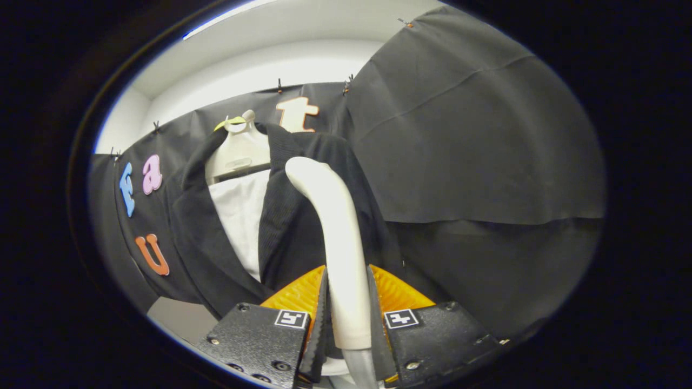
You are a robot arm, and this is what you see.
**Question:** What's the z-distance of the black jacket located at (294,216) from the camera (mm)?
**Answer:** 232

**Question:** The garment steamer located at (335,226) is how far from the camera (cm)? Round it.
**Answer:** 13

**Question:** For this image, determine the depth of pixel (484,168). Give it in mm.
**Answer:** 294

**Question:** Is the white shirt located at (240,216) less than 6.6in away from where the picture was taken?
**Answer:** no

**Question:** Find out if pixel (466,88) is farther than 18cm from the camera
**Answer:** yes

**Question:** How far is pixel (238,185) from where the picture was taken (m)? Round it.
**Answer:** 0.23

